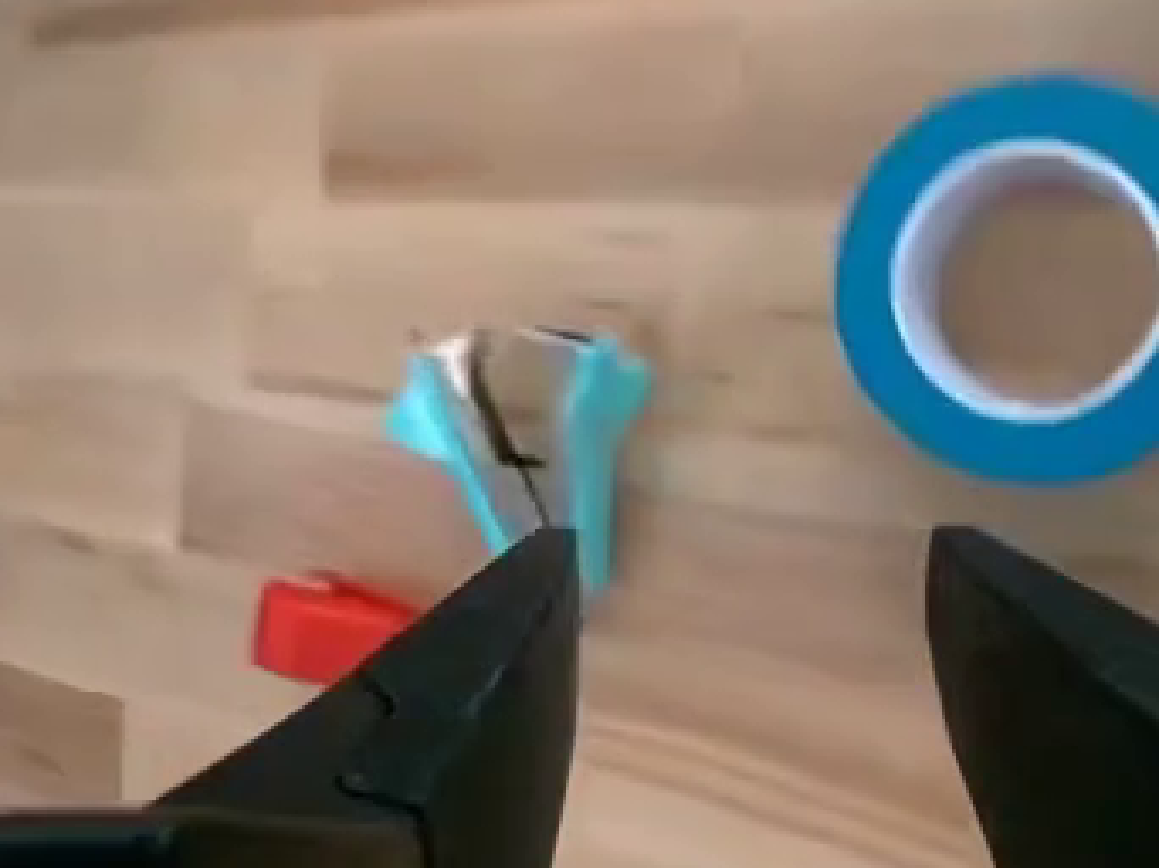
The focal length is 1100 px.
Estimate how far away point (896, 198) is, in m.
0.174
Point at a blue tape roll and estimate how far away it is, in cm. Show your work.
Position in the image: (1069, 123)
Opposite edges: (1043, 76), (1043, 483)
Apparent size = 483 - 76 = 407 px
Real size ≈ 6.1 cm
Depth = focal length · real size / apparent size = 1100 · 6.1 / 407 = 16.5 cm
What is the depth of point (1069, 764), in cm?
7.7
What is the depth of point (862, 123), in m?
0.200
